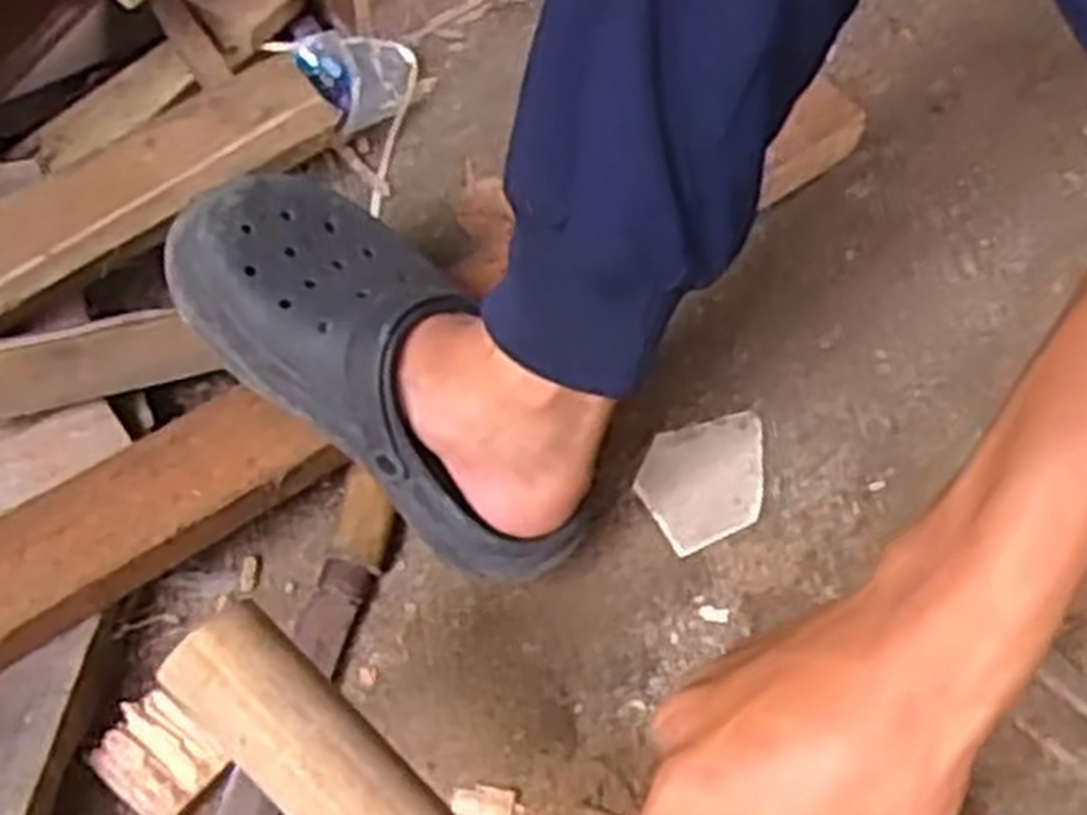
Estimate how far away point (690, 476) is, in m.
0.734
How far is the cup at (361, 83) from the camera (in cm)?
83.3
